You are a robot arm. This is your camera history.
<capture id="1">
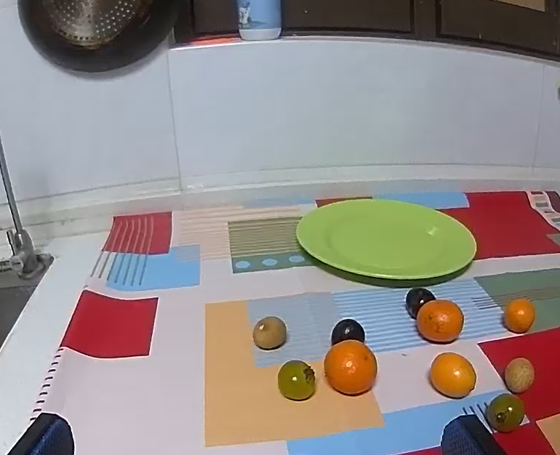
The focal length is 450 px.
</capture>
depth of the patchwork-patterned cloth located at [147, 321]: 15.8 inches.
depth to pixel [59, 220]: 23.5 inches.
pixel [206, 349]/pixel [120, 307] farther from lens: Pixel [120, 307].
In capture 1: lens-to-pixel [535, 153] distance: 26.4 inches.
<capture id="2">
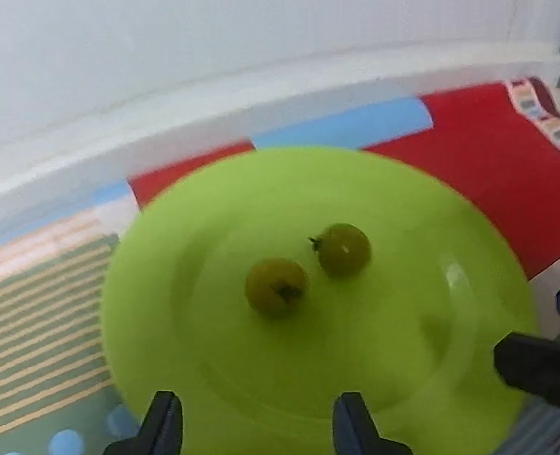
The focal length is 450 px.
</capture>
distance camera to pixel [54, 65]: 8.5 inches.
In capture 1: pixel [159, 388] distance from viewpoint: 12.5 inches.
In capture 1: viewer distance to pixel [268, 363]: 13.6 inches.
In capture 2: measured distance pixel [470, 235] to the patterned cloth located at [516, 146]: 6.2 inches.
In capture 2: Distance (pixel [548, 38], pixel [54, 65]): 19.9 inches.
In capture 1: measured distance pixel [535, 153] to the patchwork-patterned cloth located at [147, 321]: 26.0 inches.
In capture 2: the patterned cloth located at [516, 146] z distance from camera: 13.4 inches.
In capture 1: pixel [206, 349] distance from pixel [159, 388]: 2.3 inches.
